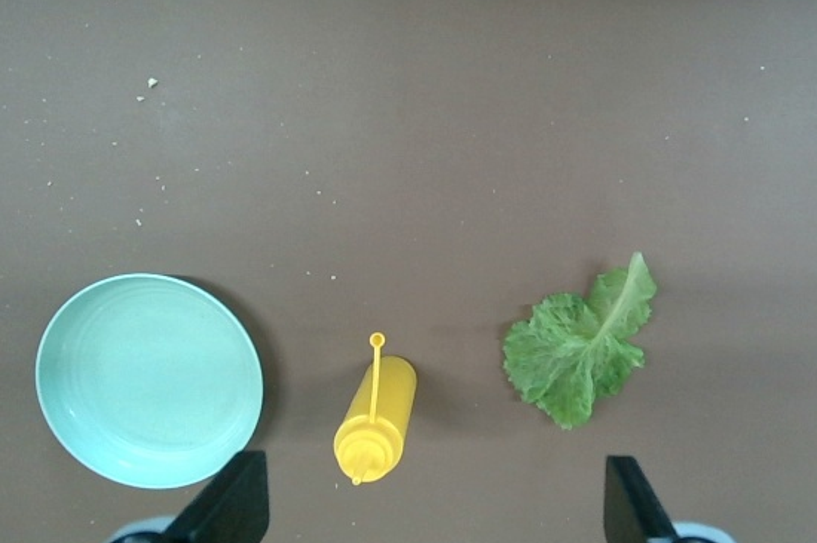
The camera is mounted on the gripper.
- How far do the arm's fingertips sit from the yellow squeeze bottle? A rough figure will do.
- About 0.24 m.
- How far to go forward till I'm level with the green lettuce leaf? A rough figure will do.
- About 0.35 m.
- How far must I translate sideways so my jaws align with the green lettuce leaf? A rough figure will do.
- 0.10 m to the right.
